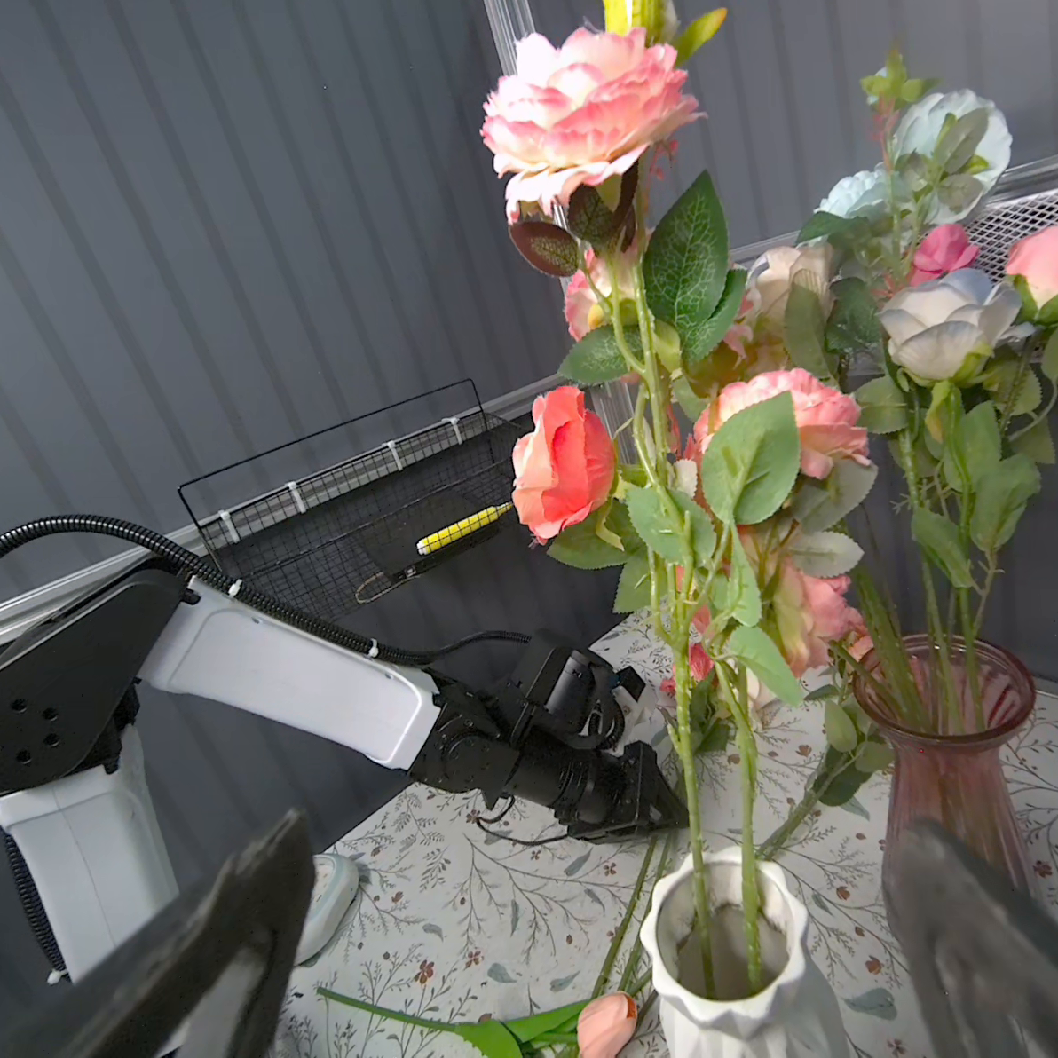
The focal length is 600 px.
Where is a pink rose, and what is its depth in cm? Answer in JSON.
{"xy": [589, 101], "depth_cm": 18.2}
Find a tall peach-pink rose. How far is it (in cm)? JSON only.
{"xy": [1056, 253], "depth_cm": 35.5}
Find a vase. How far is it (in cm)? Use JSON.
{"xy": [778, 1022], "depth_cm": 22.8}
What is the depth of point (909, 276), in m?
0.40
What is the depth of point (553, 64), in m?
0.19
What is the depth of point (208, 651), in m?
0.36
